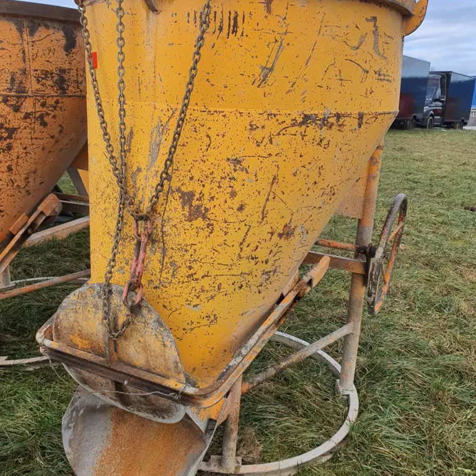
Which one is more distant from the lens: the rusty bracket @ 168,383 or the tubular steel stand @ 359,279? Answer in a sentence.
Comparing how far the rusty bracket @ 168,383 and the tubular steel stand @ 359,279 are from the camera, the farther is the tubular steel stand.
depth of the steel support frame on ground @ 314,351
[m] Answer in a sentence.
The camera sees the steel support frame on ground @ 314,351 at a depth of 2.31 meters.
